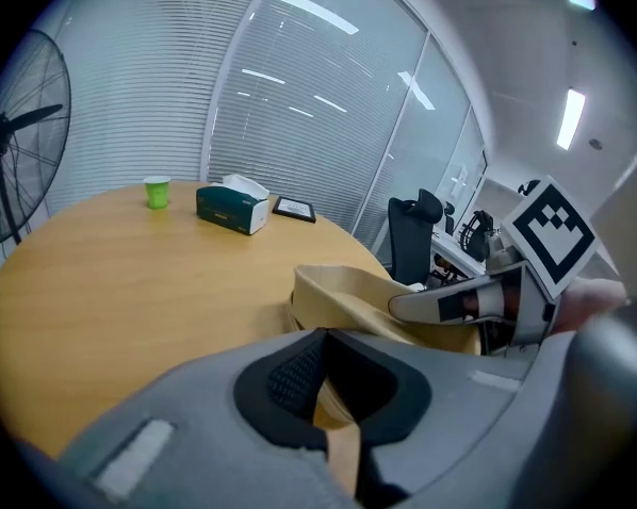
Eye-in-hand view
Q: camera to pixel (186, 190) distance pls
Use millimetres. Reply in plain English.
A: About 466 mm.
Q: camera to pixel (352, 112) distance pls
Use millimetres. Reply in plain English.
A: About 750 mm.
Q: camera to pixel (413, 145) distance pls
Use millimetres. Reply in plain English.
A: About 1057 mm.
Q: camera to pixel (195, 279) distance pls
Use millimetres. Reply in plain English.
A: About 207 mm.
